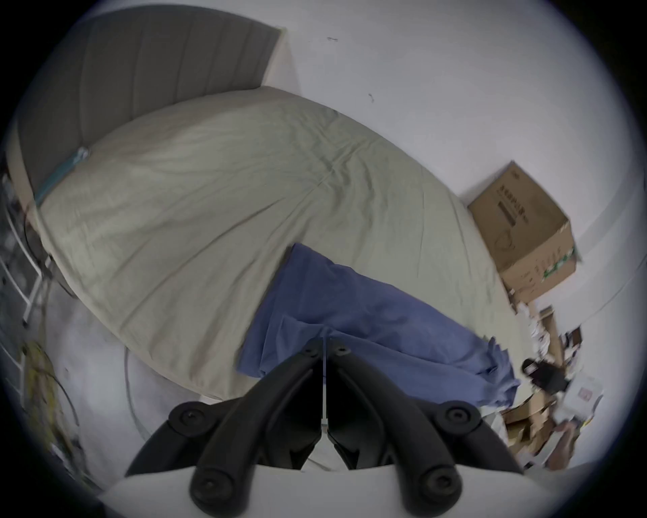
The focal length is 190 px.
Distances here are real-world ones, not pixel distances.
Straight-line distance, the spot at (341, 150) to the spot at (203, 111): 410mm.
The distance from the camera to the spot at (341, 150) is 483mm.
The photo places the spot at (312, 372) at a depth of 78mm.
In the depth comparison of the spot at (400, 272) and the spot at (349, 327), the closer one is the spot at (349, 327).
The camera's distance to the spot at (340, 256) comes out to 263mm.
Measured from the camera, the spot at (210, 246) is 188mm away.
